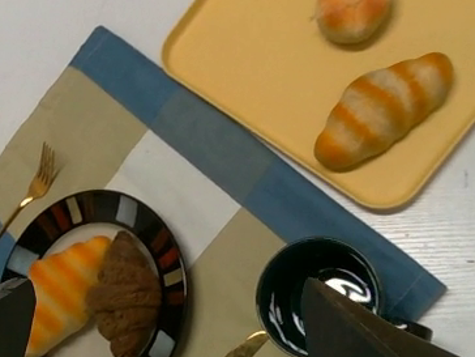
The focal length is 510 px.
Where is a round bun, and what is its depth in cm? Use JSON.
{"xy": [352, 5], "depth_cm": 44.6}
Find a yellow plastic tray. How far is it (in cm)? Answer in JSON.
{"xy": [253, 43], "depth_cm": 51.6}
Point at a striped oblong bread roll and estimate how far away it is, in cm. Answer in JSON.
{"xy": [385, 110], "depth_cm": 41.6}
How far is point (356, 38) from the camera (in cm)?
45.4
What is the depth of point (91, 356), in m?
0.51
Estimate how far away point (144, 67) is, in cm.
56.3
